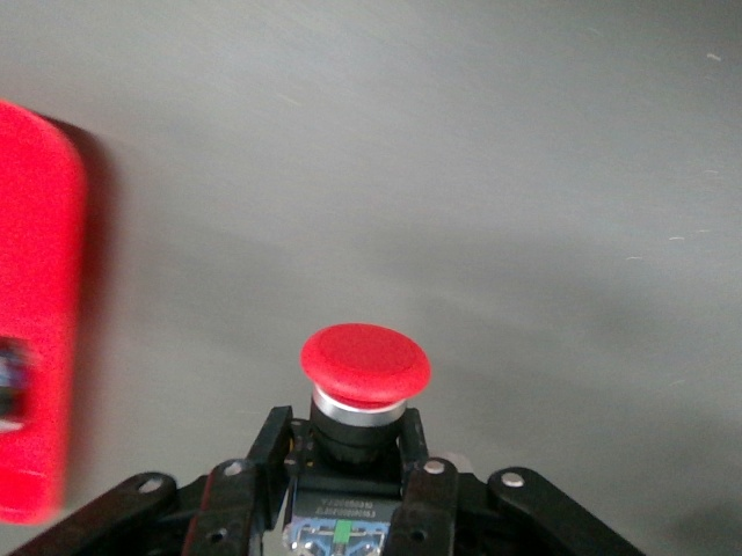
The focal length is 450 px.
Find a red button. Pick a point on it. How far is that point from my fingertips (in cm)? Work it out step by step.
Where the fingertips would meet: pixel (346, 452), depth ≈ 16.4 cm
Red button: pixel (366, 365), depth ≈ 12.3 cm
Ahead = object depth − fingertip depth = 12.3 − 16.4 = -4.1 cm
Right of the fingertips ≈ 0.8 cm
Down from the fingertips ≈ -4.0 cm
Straight-line distance = √(ahead² + right² + down²) = √((-4.1)² + 0.8² + (-4.0)²) = 5.8 cm
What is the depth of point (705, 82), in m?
0.234
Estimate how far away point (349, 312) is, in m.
0.301
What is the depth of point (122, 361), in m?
0.338
